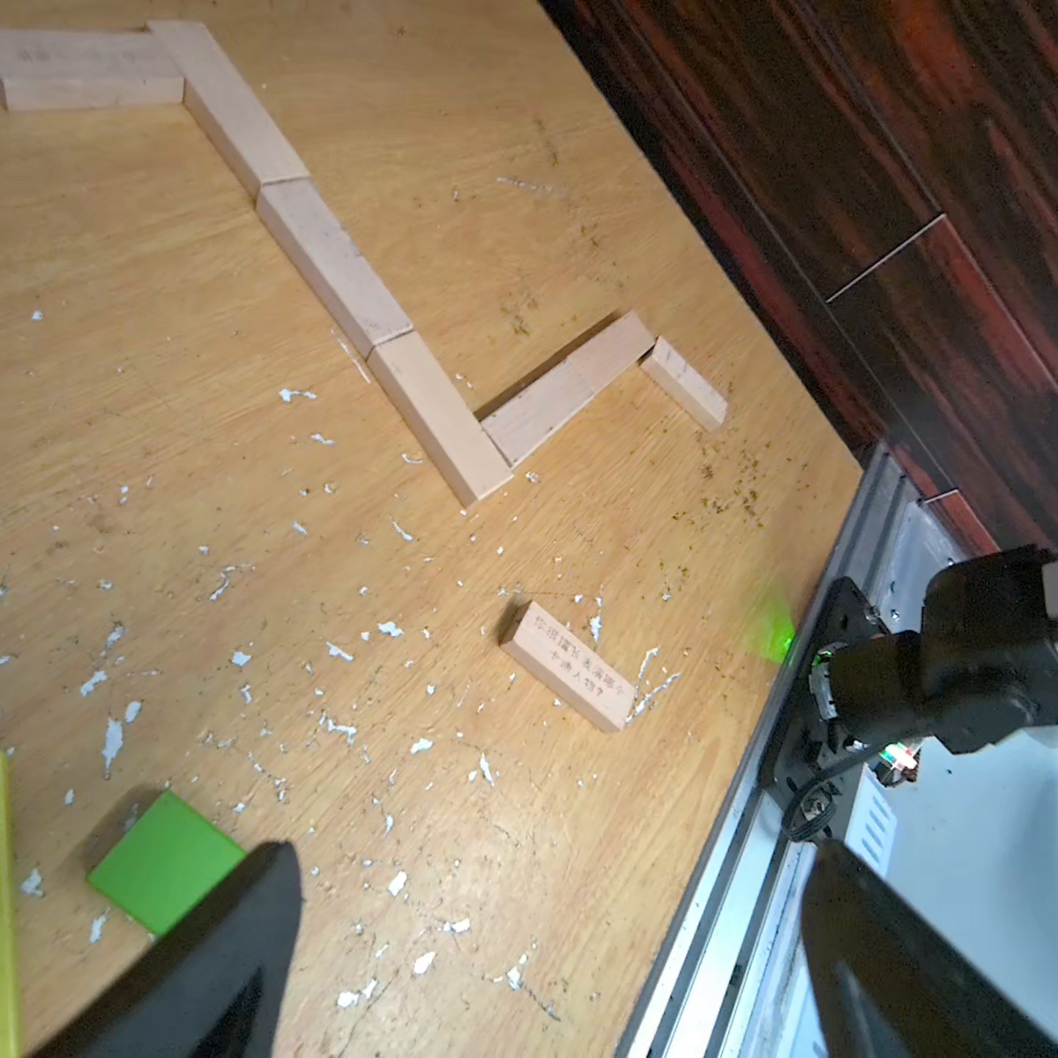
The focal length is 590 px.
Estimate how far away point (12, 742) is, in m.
0.188
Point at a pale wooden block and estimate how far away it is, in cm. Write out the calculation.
Pixel: (409, 372)
Edges: (388, 341), (490, 493)
Span in the image = sqrt((490 - 388)^2 + (493 - 341)^2) = 183 px
True span: about 9.0 cm
Depth = focal length * true span / span in the image = 590 * 9.0 / 183 = 29.0 cm
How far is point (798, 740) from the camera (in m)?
0.382
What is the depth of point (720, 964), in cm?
30.3
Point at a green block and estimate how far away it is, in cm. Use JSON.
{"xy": [175, 857], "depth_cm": 19.0}
